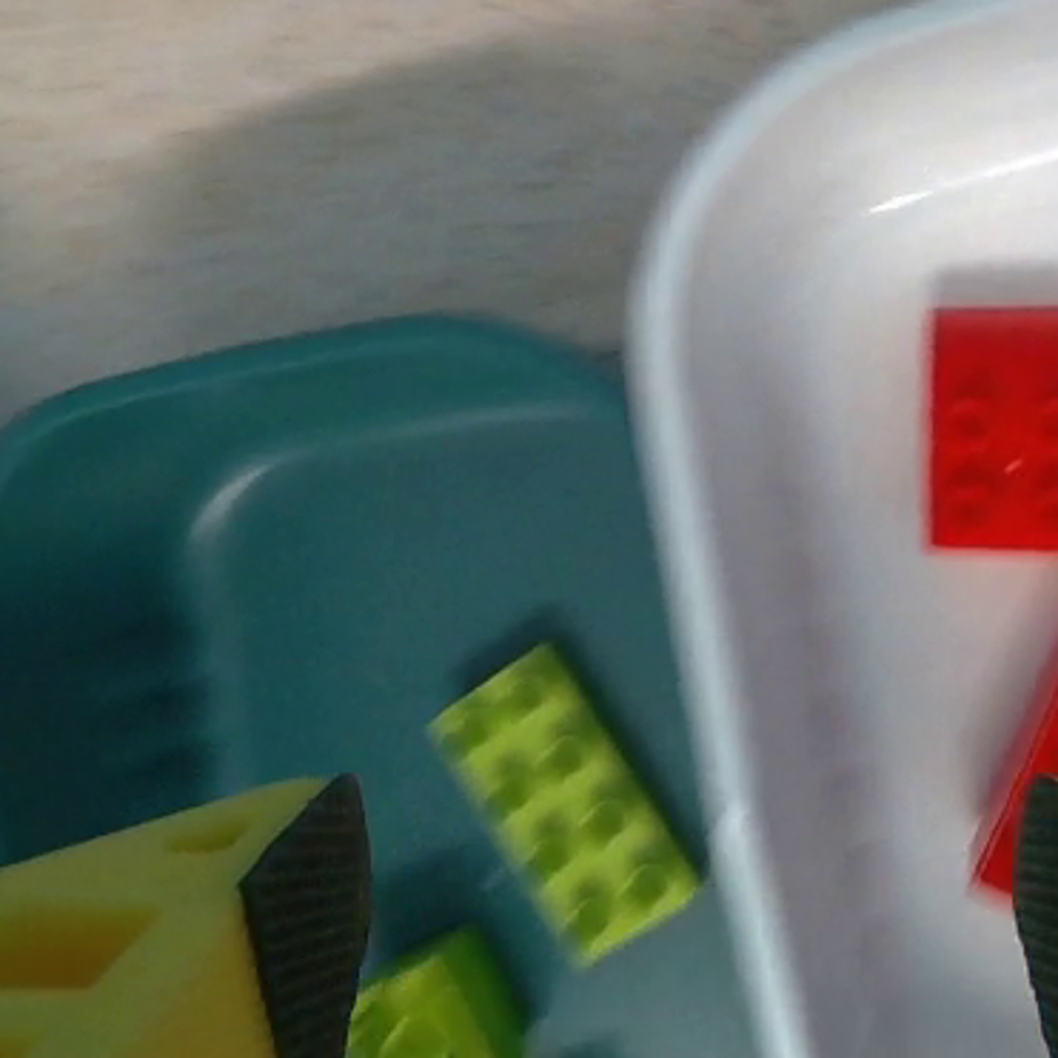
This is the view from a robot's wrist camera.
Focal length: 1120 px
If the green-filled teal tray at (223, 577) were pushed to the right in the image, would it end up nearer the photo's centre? yes
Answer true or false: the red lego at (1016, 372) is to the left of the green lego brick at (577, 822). false
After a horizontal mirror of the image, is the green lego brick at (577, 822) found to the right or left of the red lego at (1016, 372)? right
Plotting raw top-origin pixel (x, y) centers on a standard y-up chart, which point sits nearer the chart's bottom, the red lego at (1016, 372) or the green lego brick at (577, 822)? the red lego
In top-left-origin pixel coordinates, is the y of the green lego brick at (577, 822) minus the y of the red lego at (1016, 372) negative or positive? positive
